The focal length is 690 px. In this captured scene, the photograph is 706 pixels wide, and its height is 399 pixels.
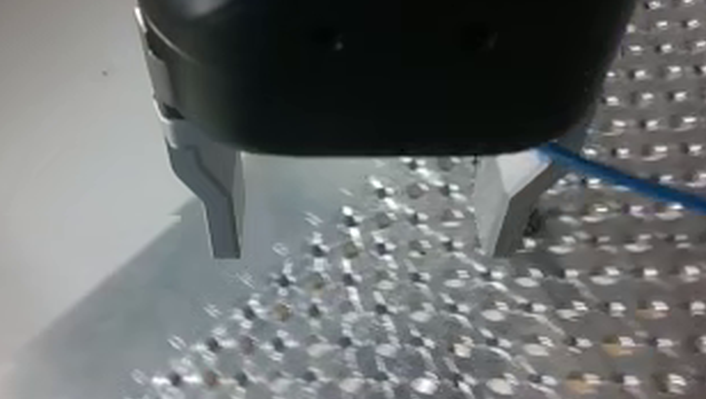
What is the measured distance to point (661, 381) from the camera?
0.255 meters

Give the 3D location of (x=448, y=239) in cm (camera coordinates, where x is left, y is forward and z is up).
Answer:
(-4.0, 29.6, -1.7)

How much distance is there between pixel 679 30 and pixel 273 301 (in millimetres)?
225

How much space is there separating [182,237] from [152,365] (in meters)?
0.061

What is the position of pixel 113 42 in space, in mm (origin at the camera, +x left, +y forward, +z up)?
(484, 1392, 318)

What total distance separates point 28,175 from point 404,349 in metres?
1.138

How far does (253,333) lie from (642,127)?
191 millimetres

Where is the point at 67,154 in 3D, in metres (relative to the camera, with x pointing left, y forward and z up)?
(0.521, 1.247, 0.082)

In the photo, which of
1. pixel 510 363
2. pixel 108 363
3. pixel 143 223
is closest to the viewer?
pixel 510 363

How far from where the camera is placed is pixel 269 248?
306mm

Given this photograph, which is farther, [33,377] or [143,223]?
[143,223]

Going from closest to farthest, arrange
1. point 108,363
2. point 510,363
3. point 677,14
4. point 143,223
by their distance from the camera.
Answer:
point 510,363 < point 108,363 < point 677,14 < point 143,223

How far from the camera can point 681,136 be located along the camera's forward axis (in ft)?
1.007

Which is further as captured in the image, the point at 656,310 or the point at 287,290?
the point at 287,290

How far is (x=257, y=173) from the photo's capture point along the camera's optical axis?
32.8 cm

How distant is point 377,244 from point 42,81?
125.7cm

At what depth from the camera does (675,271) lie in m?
0.276

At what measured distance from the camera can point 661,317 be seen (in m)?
0.267

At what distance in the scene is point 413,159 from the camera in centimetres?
32.0

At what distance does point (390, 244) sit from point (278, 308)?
55 mm

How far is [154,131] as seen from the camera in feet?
4.101

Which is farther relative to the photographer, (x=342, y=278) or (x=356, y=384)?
(x=342, y=278)

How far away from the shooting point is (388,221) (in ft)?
1.000
